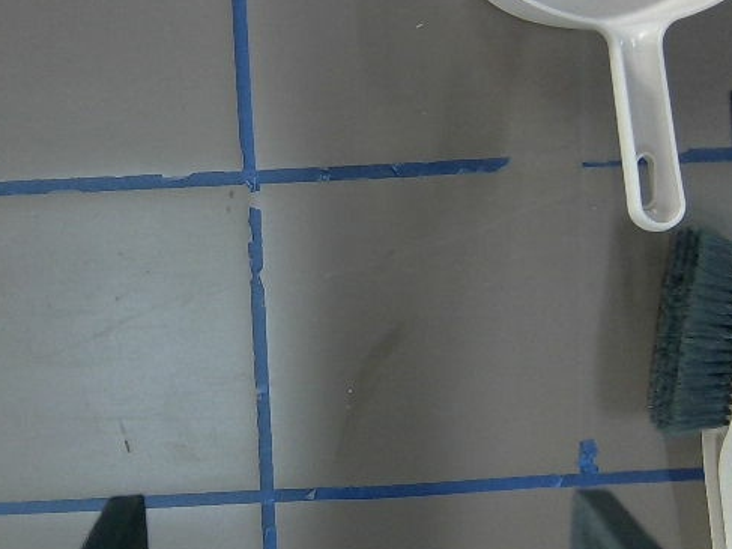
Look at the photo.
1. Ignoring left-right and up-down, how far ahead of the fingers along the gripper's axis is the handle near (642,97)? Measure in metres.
Something like 0.302 m.
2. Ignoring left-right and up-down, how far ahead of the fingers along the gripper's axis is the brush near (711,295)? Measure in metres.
Something like 0.339 m.
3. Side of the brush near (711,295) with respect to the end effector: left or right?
I'd say right.
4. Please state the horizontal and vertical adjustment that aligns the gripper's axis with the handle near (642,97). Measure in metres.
Move 0.203 m to the right and 0.129 m up.
